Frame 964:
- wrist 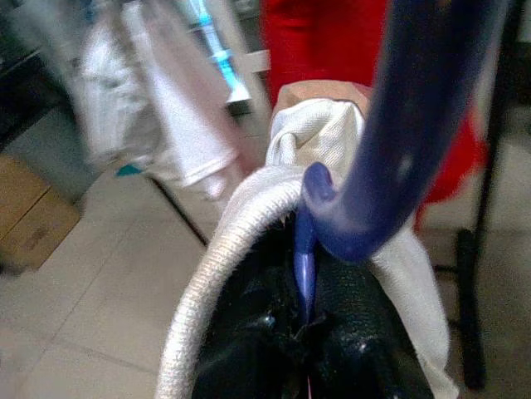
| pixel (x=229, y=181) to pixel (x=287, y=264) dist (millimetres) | 409 |
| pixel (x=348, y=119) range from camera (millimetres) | 154 |
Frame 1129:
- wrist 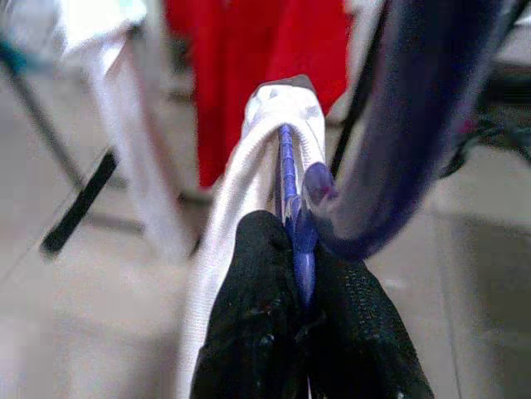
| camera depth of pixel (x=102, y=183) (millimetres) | 985 |
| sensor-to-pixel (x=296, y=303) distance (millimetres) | 63 |
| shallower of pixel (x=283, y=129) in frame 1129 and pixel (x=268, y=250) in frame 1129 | pixel (x=268, y=250) in frame 1129 |
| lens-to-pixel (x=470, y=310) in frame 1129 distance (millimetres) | 840 |
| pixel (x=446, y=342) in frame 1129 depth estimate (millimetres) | 804 |
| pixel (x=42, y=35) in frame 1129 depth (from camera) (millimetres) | 397 |
